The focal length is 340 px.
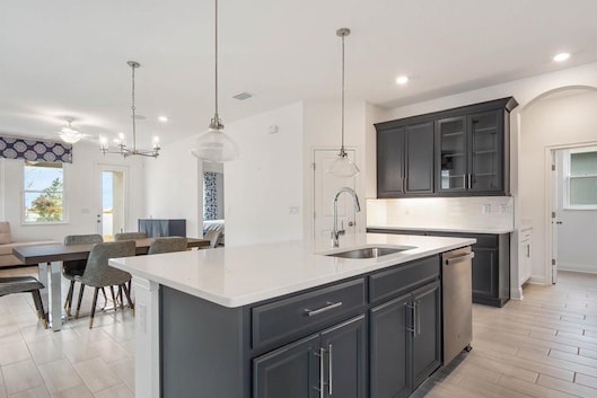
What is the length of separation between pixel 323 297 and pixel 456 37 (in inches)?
114

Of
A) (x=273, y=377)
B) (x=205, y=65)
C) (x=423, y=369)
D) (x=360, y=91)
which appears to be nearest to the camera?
(x=273, y=377)

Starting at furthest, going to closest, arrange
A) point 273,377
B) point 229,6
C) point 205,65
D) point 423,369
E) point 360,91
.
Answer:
point 360,91 → point 205,65 → point 229,6 → point 423,369 → point 273,377

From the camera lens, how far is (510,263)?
4063 millimetres

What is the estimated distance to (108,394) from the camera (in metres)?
2.11

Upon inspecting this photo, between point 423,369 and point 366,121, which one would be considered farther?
point 366,121

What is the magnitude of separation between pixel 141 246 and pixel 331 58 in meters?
2.96

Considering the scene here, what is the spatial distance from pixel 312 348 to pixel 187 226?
6.61 m

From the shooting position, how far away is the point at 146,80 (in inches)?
167

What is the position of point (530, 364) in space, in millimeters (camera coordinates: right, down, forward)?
(1708, 1219, 2386)

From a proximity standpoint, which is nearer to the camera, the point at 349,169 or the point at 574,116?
the point at 349,169

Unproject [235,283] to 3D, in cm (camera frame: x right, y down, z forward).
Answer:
(-23, 31, 123)

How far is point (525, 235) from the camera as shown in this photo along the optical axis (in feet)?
14.5

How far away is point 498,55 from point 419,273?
275 cm

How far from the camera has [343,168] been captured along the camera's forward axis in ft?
9.93

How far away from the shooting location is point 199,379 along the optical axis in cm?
126

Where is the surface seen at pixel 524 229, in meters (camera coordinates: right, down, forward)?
(2.96, 0.40, 4.34)

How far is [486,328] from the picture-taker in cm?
312

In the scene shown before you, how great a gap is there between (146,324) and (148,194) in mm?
8045

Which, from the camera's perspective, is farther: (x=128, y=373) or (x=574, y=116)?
(x=574, y=116)

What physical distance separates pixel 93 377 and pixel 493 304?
3.96 meters

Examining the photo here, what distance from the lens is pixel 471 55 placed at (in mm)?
3477

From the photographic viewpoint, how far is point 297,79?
4.15 m
